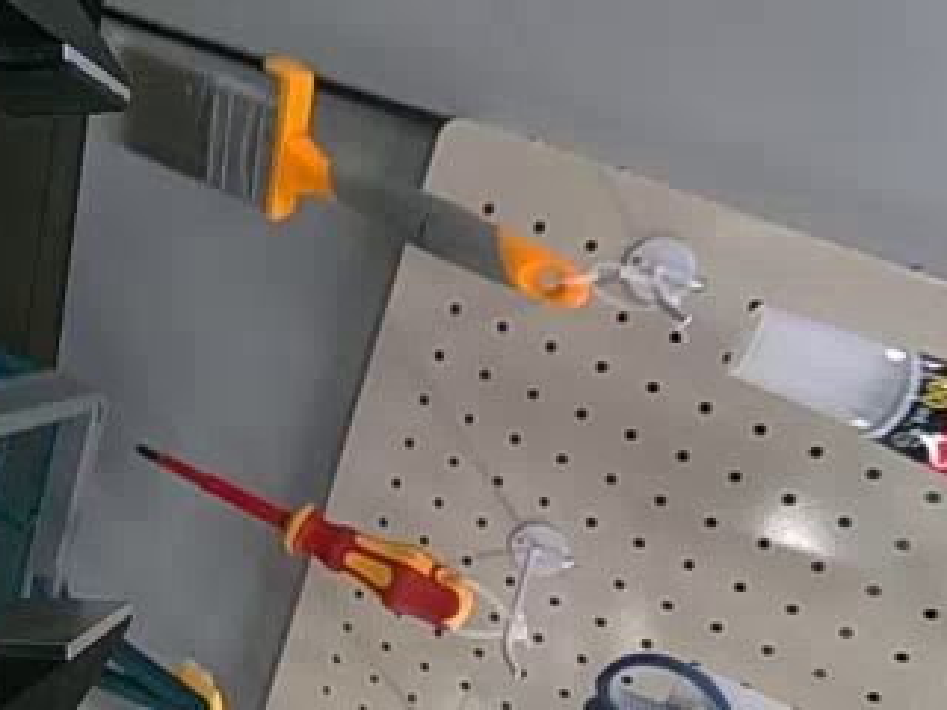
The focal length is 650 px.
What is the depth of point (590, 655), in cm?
38.7
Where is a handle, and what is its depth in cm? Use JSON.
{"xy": [418, 587], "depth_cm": 30.8}
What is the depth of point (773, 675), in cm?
35.9
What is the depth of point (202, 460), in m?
0.480
